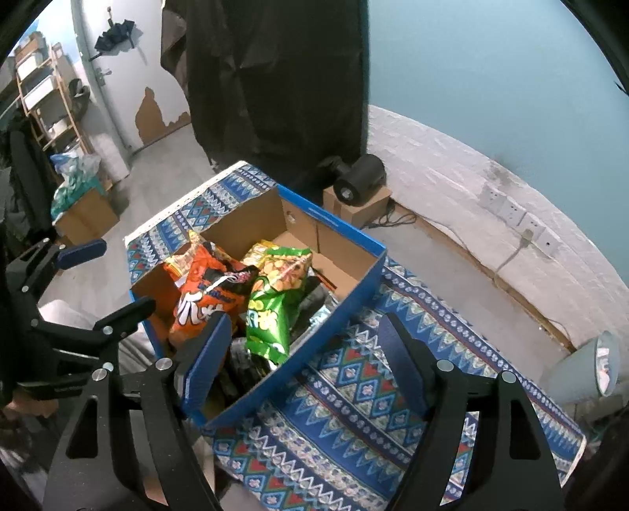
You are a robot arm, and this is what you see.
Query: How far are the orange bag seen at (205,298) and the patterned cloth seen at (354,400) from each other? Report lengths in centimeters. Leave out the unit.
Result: 23.3
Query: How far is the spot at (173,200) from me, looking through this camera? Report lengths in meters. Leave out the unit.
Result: 1.254
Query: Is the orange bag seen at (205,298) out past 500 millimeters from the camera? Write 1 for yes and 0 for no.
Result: 0
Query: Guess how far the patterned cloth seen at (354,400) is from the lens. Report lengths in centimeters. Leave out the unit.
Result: 28.1
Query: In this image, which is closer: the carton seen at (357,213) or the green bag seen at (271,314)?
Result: green bag
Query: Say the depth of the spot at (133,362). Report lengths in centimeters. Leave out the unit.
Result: 52.6
